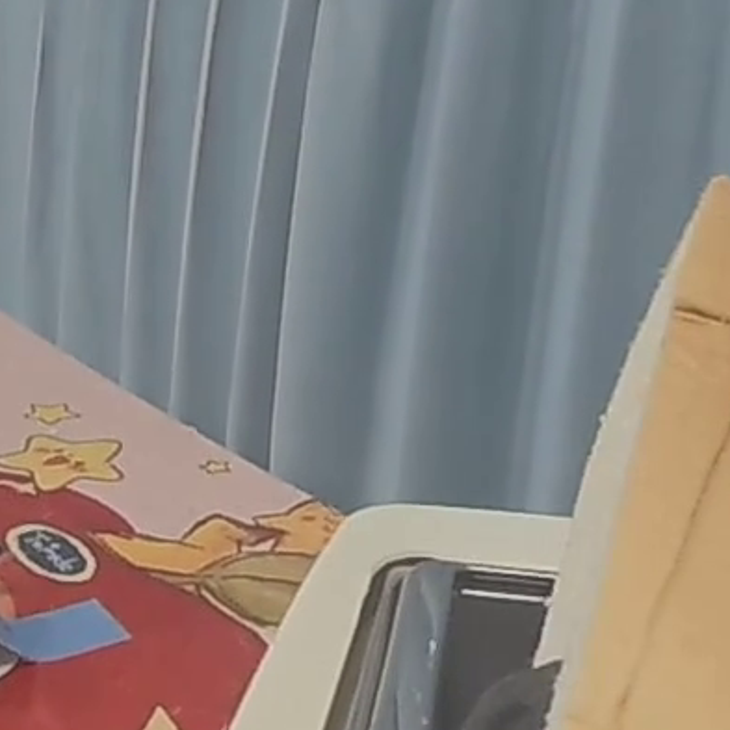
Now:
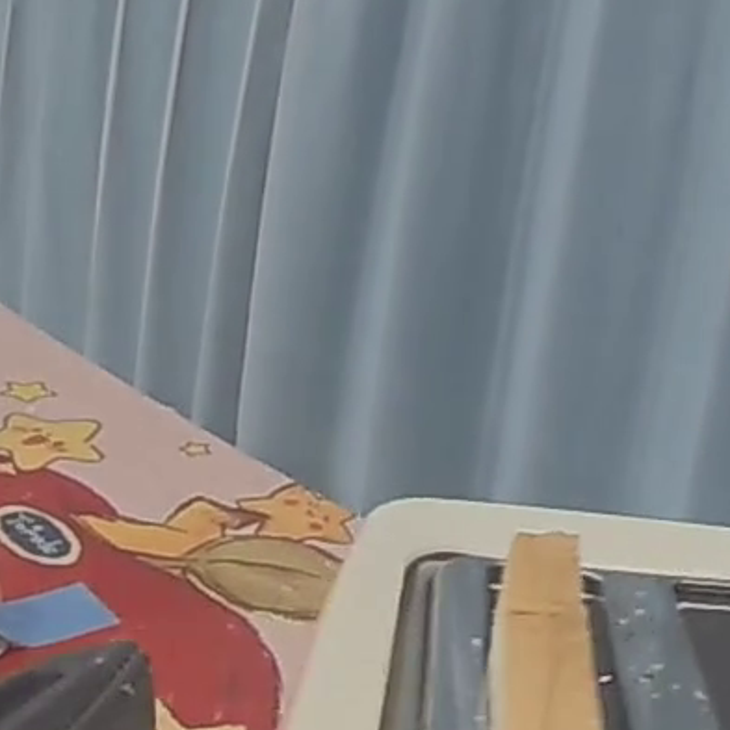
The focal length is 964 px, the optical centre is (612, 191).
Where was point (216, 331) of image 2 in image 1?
[247, 358]
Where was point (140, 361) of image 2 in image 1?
[173, 388]
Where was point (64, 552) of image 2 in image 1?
[79, 569]
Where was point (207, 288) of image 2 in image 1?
[238, 314]
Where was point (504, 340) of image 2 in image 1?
[532, 359]
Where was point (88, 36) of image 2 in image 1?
[117, 67]
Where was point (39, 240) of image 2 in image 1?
[74, 270]
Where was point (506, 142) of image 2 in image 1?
[529, 160]
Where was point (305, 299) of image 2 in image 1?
[334, 322]
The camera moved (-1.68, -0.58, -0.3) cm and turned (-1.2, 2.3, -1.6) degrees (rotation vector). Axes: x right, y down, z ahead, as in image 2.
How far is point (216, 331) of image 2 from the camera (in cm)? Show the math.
Same point in image 1: (247, 358)
Lens distortion: too large to triangulate
Depth: about 128.5 cm
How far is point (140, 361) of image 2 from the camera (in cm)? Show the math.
Same point in image 1: (173, 388)
Lens distortion: too large to triangulate
Depth: about 141.4 cm
